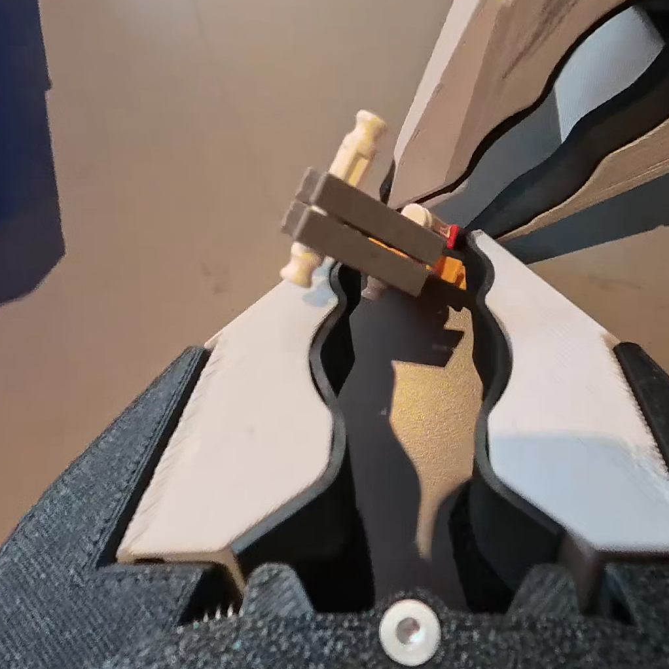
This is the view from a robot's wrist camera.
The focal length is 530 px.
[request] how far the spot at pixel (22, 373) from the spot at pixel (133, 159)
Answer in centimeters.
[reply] Straight line: 7.5cm.
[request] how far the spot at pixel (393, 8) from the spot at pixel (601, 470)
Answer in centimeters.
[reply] Straight line: 17.9cm.
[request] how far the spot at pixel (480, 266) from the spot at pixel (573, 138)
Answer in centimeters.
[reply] Straight line: 4.5cm.
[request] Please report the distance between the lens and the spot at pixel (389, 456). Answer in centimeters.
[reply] Depth: 15.0cm.
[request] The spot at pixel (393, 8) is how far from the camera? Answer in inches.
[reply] Somewhere near 7.1in.
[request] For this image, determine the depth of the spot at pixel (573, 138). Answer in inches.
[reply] 4.9in.
